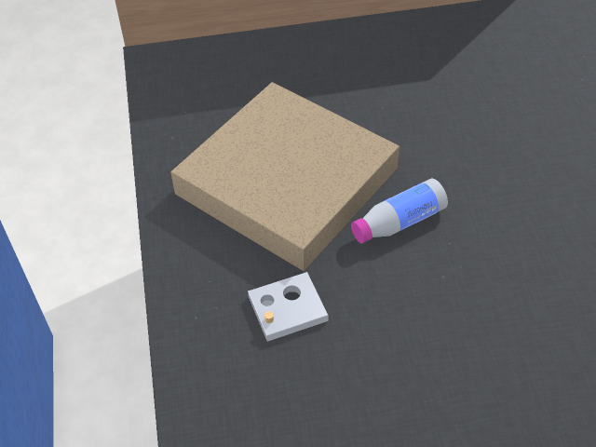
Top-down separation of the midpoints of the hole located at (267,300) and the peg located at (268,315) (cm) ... 2.8
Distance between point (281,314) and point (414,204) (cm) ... 22.8
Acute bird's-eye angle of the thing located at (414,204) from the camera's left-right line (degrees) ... 31
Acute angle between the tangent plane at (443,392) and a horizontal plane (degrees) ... 0
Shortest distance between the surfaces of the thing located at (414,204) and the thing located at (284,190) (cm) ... 1.5
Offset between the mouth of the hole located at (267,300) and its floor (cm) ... 1.2
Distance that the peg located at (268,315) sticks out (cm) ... 1.0
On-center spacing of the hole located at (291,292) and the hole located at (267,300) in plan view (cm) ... 3.2
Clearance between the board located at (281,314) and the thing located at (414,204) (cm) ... 8.4
